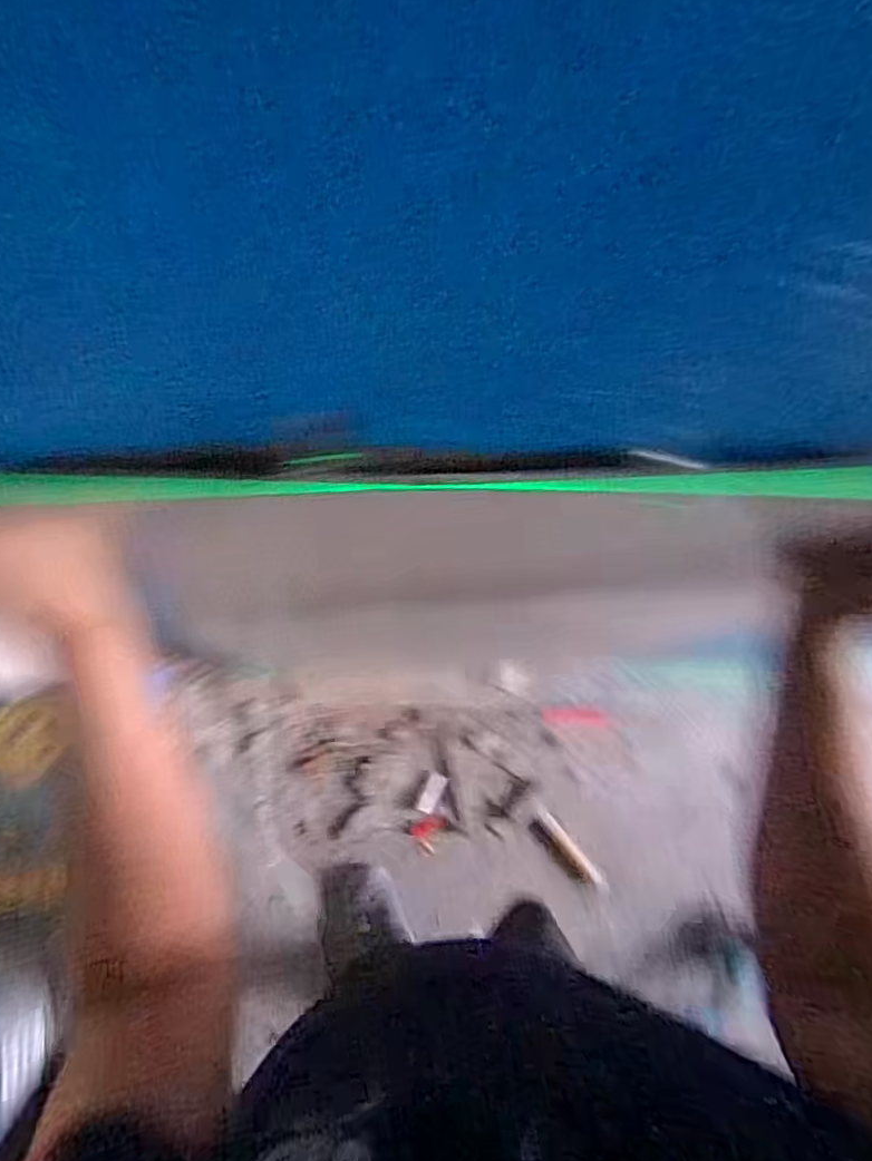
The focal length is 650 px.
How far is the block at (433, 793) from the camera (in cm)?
130.1
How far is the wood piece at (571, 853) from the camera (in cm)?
127.4
